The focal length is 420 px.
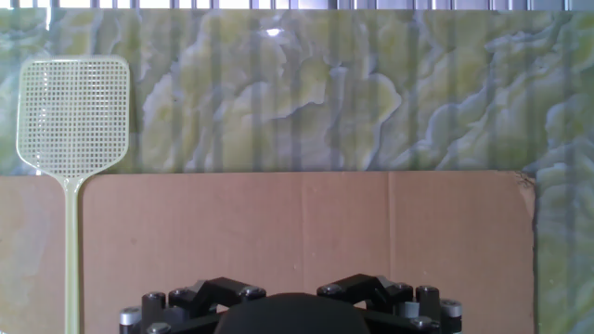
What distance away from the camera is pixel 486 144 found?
0.425m

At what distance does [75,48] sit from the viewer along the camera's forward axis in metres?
0.416

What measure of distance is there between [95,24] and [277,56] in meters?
0.183

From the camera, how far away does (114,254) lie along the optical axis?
0.412m

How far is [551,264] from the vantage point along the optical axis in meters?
0.425

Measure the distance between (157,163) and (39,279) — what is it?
0.159 m

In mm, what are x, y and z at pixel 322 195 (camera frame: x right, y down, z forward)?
(23, 32, 417)

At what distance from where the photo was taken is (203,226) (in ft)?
1.359

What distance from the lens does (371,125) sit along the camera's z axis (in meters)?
0.423

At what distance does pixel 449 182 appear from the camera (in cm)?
41.5

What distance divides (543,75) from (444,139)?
0.119m

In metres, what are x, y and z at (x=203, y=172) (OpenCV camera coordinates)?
(-0.096, 0.009, 0.421)

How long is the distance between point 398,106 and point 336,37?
0.093m

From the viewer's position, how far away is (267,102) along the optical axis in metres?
0.421

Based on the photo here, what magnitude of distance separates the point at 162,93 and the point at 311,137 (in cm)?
15.5

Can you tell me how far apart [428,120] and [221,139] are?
0.210 m

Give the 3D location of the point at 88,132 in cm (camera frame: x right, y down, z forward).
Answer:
(-20.7, -3.0, 41.4)

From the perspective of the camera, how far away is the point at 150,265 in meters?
0.412
